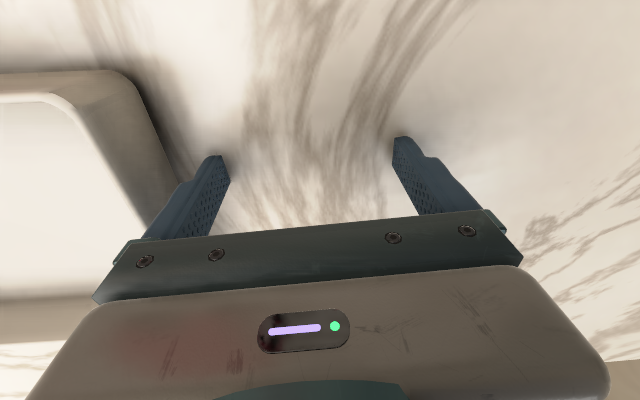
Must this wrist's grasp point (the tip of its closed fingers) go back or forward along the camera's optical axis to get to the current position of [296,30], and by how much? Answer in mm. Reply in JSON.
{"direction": "back", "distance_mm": 41}

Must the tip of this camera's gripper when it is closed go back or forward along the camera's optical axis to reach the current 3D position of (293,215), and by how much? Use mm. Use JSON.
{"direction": "forward", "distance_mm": 27}

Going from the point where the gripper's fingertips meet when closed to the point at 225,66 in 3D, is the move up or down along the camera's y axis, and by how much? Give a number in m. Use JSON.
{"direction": "up", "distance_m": 0.042}

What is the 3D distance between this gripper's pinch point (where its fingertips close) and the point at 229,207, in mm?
68

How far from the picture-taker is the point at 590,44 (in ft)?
0.43

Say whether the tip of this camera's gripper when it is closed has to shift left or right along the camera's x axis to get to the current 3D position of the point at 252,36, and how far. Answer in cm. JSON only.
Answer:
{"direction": "left", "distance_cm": 2.5}

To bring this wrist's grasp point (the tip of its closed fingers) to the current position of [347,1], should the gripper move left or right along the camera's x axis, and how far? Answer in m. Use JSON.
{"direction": "right", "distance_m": 0.019}

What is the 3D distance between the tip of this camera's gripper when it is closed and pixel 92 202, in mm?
147

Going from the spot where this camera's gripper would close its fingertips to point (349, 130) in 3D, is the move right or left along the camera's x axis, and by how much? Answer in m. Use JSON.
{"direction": "right", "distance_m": 0.024}

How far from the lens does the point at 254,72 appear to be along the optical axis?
0.428 ft

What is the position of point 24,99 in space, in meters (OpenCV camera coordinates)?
(-0.106, -0.036, 0.091)

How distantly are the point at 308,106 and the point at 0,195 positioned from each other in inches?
8.08

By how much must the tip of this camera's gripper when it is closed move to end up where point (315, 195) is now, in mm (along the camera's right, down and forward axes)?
(4, 22, 17)

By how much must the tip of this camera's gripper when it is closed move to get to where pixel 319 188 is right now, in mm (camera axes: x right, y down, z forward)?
(6, 17, 14)

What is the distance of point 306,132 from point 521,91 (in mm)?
122

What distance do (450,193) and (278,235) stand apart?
73 millimetres

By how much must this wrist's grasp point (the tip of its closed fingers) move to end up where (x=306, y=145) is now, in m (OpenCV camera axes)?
(-0.001, -0.008, -0.006)

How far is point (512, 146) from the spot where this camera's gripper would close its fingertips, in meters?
0.13

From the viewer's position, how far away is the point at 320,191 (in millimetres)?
177

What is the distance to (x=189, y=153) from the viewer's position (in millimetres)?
155
